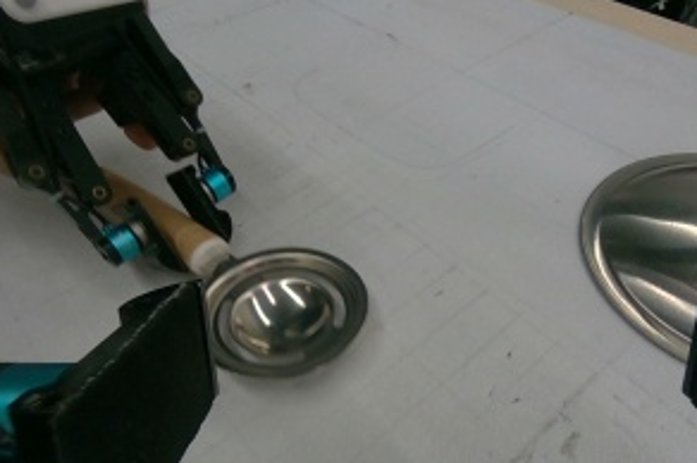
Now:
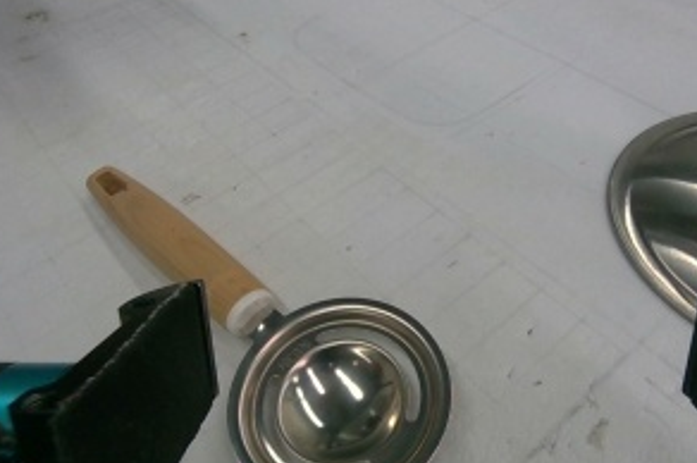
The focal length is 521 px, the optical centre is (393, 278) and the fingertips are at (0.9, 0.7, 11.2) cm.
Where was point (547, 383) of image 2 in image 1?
[524, 400]
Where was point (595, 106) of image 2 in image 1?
[569, 150]
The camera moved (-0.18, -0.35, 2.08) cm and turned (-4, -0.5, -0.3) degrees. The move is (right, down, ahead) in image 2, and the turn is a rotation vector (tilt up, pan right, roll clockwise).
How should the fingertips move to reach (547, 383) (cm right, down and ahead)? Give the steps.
Match in image 1: (524, 400)
Lens distortion: small
With the camera's turn undone = (524, 400) rotated by (4, 0.5, 0.3) degrees = (526, 363)
Shift in x = 526 - 547 = -21 px
Pixels from centre = 526 - 393 = 133 px
Depth = (focal length × move right - pixels from centre × move ahead) / shift = (521 × (-0.18) - 133 × 2.08) / (-21) = (-93.78 - 276.64) / (-21) = -370.42 / (-21) = 17.6 cm
Right of the camera = (x - centre x) × depth / focal length = (547 - 393) × 17.6 / 521 = 5.2 cm
Down from the camera = (y - centre y) × depth / focal length = (383 - 278) × 17.6 / 521 = 3.5 cm
Offset = (right, down, depth) - fingertips = (5.2, 3.5, 17.6) - (0.9, 0.7, 11.2) = (4.3, 2.8, 6.4) cm
Between the fingers? no
